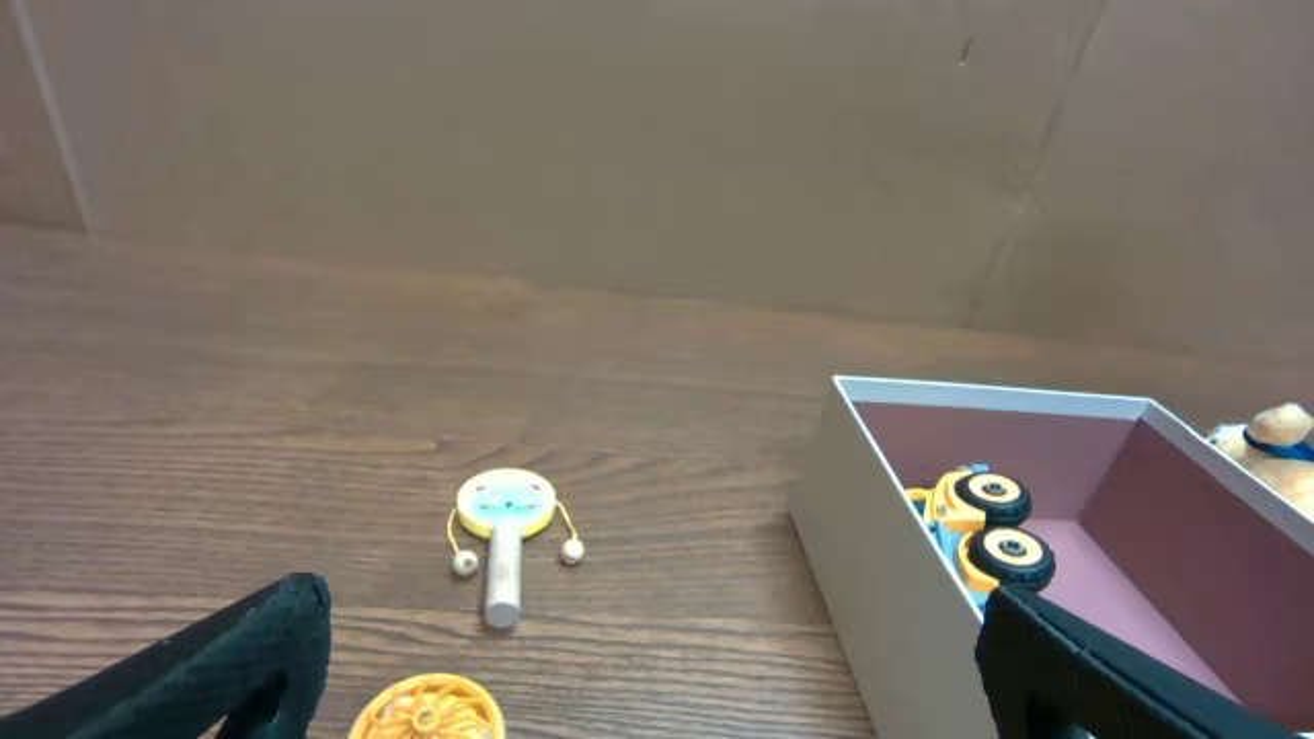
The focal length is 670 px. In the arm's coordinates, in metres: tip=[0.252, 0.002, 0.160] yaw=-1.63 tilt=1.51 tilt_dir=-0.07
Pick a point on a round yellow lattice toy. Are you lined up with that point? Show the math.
Round yellow lattice toy: at (436, 707)
Going straight down, the gripper lands: below the image
Error right in the image ≈ -0.054 m
Error up in the image ≈ 0.074 m
Image right, in the arm's axes = (cos(yaw), sin(yaw)) = (cos(-1.63), sin(-1.63)) = (-0.059, -0.998)
Image up, in the arm's axes = (-sin(yaw), cos(yaw)) = (0.998, -0.059)
Move = error right × image right + error up × image up = -0.054 × (-0.059, -0.998) + 0.074 × (0.998, -0.059) = (0.077, 0.050) m
Target = tip + move = (0.252, 0.002) + (0.077, 0.050) = (0.329, 0.052) m
Length of the move = √(0.077² + 0.050²) = 0.092 m
Lined up (within 0.02 m)? 0.092 ≥ 0.02, so no
